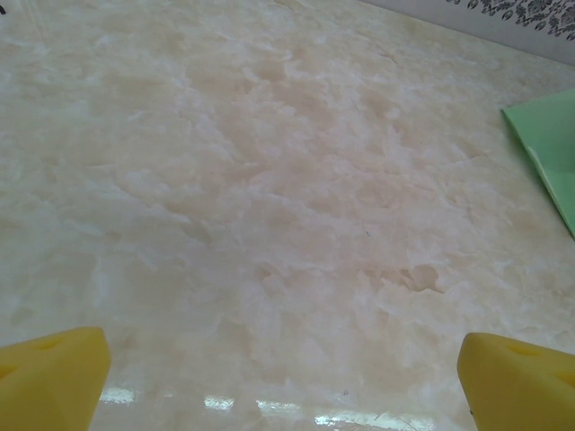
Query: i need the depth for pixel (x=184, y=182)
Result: 315mm.
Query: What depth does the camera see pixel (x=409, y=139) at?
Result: 410mm.
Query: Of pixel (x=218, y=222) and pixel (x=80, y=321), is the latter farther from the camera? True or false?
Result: False.
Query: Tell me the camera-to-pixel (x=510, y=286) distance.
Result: 349mm.
